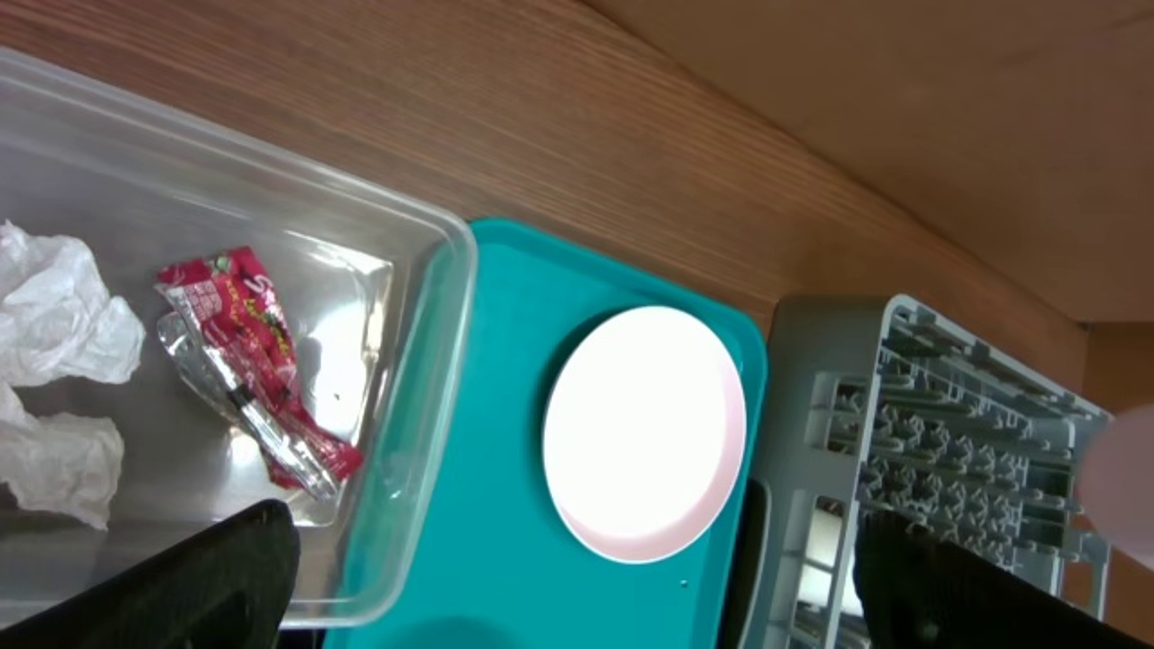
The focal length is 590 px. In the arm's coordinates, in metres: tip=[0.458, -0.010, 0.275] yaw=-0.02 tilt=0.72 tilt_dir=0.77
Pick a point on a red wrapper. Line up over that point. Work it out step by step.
Red wrapper: pixel (219, 287)
Spot straight below the gripper: (318, 396)
Gap right in the image ~ -0.051 m
Gap up in the image ~ 0.057 m
Image right, in the arm's axes = (cos(yaw), sin(yaw)) = (cos(-0.02), sin(-0.02)) = (1.000, -0.020)
Image up, in the arm's axes = (-sin(yaw), cos(yaw)) = (0.020, 1.000)
Move = gap right * image right + gap up * image up = -0.051 * (1.000, -0.020) + 0.057 * (0.020, 1.000) = (-0.050, 0.058) m
Goal = tip + move = (0.458, -0.010) + (-0.050, 0.058) = (0.408, 0.048) m
Distance to move = sqrt((-0.050)**2 + 0.058**2) = 0.077 m
Lined up to begin with (within 0.02 m)? 0.077 >= 0.02, so no
